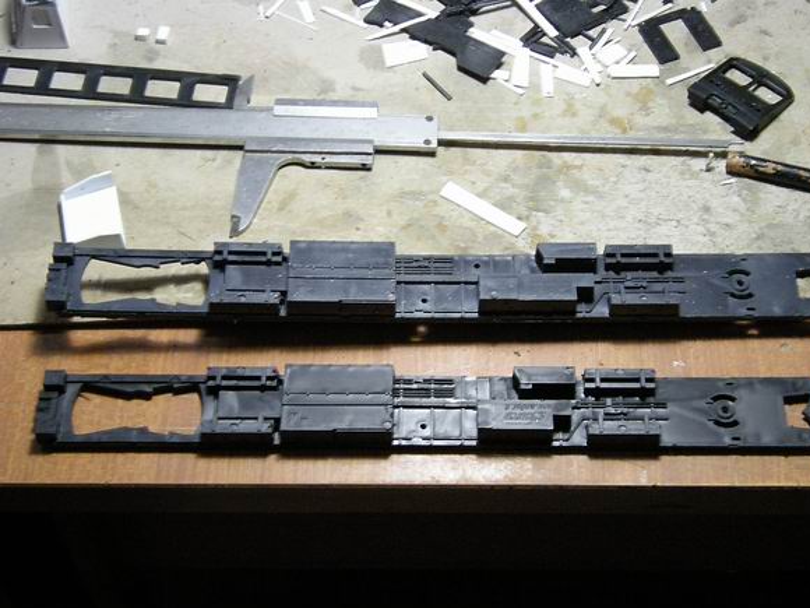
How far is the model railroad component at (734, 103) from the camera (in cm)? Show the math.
Edge pixels: (706, 73), (777, 118)
Real span ≈ 3.3 cm
Apparent span = √((777 − 706)² + (118 − 73)²) = 84 px
Focal length ≈ 1570 px
Depth = focal length × real span / apparent span = 1570 × 3.3 / 84 = 61.7 cm
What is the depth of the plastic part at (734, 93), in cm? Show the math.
Edge pixels: (704, 73), (776, 119)
Real span ≈ 3.3 cm
Apparent span = √((776 − 704)² + (119 − 73)²) = 85 px
Depth = focal length × real span / apparent span = 1570 × 3.3 / 85 = 61.0 cm
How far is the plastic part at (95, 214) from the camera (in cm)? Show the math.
Edge pixels: (104, 171), (104, 247)
Real span ≈ 2.8 cm
Apparent span = 247 − 171 = 76 px
Depth = focal length × real span / apparent span = 1570 × 2.8 / 76 = 57.8 cm
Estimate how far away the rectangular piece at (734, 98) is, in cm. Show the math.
Edge pixels: (704, 73), (776, 119)
Real span ≈ 3.3 cm
Apparent span = √((776 − 704)² + (119 − 73)²) = 85 px
Depth = focal length × real span / apparent span = 1570 × 3.3 / 85 = 61.0 cm
